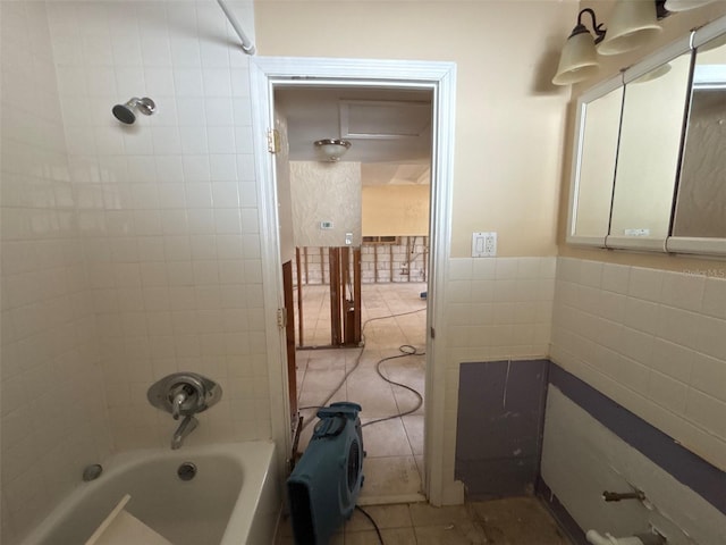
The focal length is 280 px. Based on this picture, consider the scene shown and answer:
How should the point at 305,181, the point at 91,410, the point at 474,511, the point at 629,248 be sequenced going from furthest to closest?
the point at 305,181 > the point at 474,511 > the point at 91,410 > the point at 629,248

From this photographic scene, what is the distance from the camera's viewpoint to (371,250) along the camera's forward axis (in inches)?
317

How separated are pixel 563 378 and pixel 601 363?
24 centimetres

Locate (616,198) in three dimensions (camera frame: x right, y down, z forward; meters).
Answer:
(0.99, -0.29, 1.09)

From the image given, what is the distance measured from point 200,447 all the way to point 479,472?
1.43 m

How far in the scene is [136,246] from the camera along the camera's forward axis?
3.95 feet

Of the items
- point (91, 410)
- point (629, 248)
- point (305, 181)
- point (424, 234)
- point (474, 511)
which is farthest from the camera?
point (424, 234)

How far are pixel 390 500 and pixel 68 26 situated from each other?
258 cm

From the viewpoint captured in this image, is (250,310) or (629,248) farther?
(250,310)

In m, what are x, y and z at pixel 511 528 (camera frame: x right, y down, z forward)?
(0.73, 1.27, 1.38)

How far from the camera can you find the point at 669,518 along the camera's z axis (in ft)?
2.95

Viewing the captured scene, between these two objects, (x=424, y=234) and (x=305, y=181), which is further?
(x=424, y=234)

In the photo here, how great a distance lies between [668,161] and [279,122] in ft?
5.79

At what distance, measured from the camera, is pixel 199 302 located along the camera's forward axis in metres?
1.27

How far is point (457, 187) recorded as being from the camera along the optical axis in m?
1.28

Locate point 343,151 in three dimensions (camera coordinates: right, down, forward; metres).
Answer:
(-0.17, -1.01, 2.33)

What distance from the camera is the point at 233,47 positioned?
44.3 inches

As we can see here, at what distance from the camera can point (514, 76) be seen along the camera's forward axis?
1.22 meters

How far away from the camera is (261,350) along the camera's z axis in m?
1.32

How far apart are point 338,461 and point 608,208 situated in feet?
5.10

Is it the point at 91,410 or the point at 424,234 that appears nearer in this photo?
the point at 91,410

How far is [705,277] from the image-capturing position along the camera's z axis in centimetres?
80

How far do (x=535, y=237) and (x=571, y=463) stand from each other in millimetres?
1062
